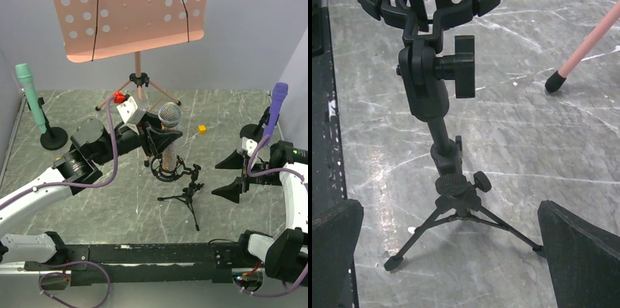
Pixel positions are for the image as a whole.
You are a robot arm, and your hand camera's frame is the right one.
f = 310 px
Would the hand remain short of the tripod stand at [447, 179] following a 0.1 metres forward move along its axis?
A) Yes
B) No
B) No
